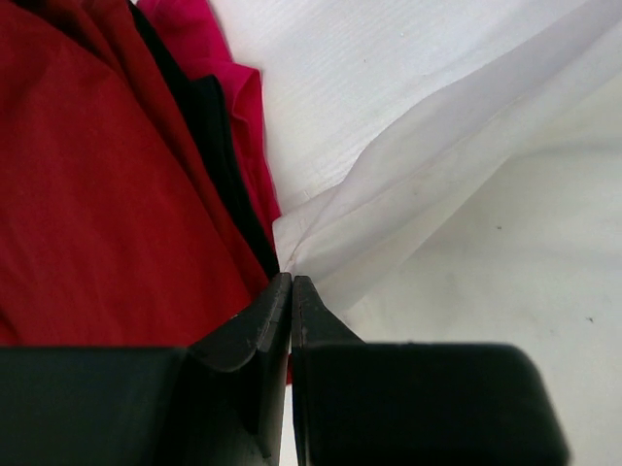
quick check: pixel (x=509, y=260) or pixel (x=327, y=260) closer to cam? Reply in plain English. Pixel (x=327, y=260) sits closer.
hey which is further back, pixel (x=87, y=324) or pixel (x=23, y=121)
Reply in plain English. It's pixel (x=87, y=324).
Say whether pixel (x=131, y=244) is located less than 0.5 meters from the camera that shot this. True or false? True.
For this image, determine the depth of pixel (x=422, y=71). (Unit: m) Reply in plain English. The depth is 0.196 meters.
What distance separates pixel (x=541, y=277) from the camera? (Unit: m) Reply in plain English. 0.194 meters, roughly.
